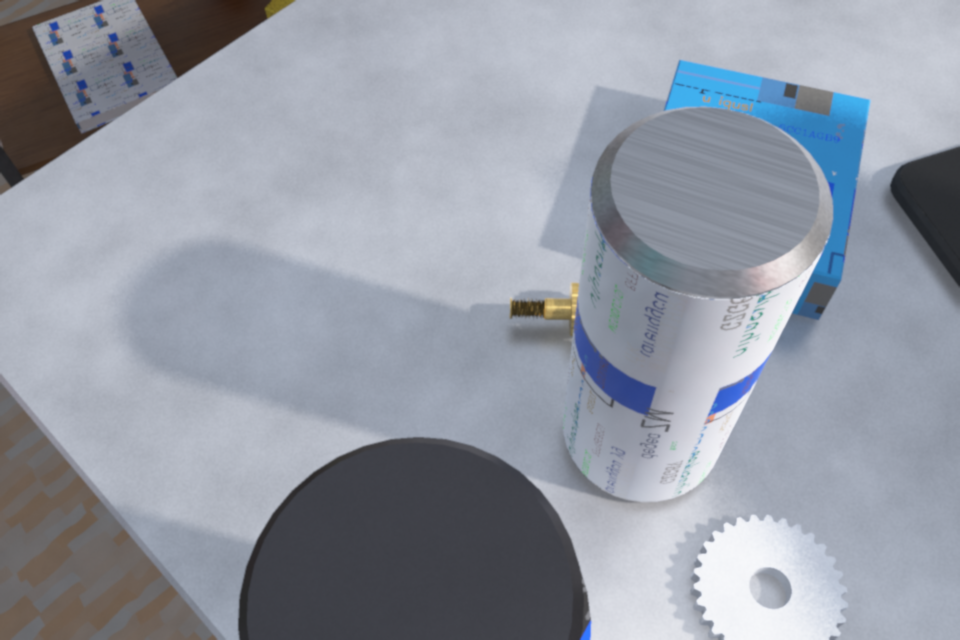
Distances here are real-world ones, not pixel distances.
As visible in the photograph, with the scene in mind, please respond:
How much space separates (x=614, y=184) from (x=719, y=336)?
0.041 meters

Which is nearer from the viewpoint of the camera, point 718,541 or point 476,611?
point 476,611

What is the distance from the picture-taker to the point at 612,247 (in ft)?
0.658

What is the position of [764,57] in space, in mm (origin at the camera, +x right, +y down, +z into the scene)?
(124, -114, 407)

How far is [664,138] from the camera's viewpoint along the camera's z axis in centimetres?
21.0

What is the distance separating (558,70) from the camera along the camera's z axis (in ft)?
1.332

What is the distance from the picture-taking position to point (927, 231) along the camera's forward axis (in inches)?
13.82

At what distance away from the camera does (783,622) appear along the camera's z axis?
0.915ft

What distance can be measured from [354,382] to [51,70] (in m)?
1.101

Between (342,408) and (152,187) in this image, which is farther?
(152,187)

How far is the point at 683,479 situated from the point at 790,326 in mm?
85

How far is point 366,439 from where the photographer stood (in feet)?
1.051

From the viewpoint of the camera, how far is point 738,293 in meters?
0.193

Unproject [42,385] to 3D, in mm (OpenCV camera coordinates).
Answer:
(-157, 23, 334)

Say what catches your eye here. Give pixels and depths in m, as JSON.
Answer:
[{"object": "gear", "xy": [779, 560], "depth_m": 0.288}]

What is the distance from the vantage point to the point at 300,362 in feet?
1.103

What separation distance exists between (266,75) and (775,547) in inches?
11.15

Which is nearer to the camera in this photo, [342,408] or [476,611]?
[476,611]
